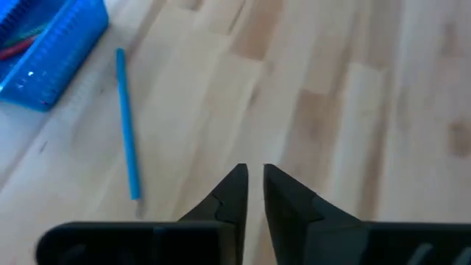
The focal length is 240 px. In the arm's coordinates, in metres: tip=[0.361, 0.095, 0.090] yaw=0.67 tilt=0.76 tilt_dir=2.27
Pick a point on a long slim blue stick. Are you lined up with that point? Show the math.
Long slim blue stick: at (128, 126)
Spot straight below the gripper: (252, 205)
Gap right in the image ≈ -0.117 m
Gap up in the image ≈ 0.073 m
Image right, in the arm's axes = (cos(yaw), sin(yaw)) = (cos(0.67), sin(0.67)) = (0.784, 0.621)
Image up, in the arm's axes = (-sin(yaw), cos(yaw)) = (-0.621, 0.784)
Move = gap right · image right + gap up · image up = -0.117 · (0.784, 0.621) + 0.073 · (-0.621, 0.784) = (-0.137, -0.015) m
Target = tip + move = (0.361, 0.095) + (-0.137, -0.015) = (0.224, 0.080) m
Length of the move = √((-0.137)² + (-0.015)²) = 0.138 m
Lined up (within 0.02 m)? 0.138 ≥ 0.02, so no
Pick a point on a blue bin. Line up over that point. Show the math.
Blue bin: at (44, 54)
Spot straight below the gripper: (252, 205)
Gap right in the image ≈ -0.179 m
Gap up in the image ≈ 0.119 m
Image right, in the arm's axes = (cos(yaw), sin(yaw)) = (cos(0.67), sin(0.67)) = (0.784, 0.621)
Image up, in the arm's axes = (-sin(yaw), cos(yaw)) = (-0.621, 0.784)
Move = gap right · image right + gap up · image up = -0.179 · (0.784, 0.621) + 0.119 · (-0.621, 0.784) = (-0.214, -0.018) m
Target = tip + move = (0.361, 0.095) + (-0.214, -0.018) = (0.147, 0.077) m
Length of the move = √((-0.214)² + (-0.018)²) = 0.215 m
Lined up before moving (within 0.02 m)? 0.215 ≥ 0.02, so no
